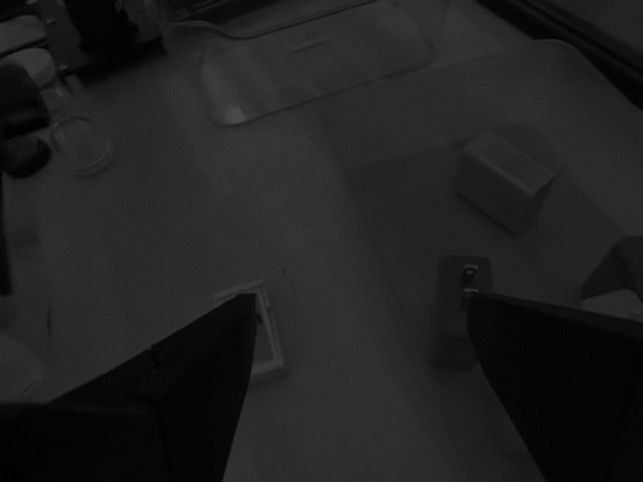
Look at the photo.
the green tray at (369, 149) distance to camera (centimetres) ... 34.5
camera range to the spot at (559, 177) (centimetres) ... 32.1
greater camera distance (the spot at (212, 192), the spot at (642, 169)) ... spot at (212, 192)
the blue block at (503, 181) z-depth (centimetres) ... 27.5
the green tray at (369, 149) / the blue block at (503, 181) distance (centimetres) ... 11.0
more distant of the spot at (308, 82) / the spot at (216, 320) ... spot at (308, 82)
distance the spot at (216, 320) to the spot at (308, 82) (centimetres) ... 33.6
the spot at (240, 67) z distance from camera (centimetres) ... 35.0
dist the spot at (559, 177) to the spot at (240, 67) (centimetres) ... 26.2
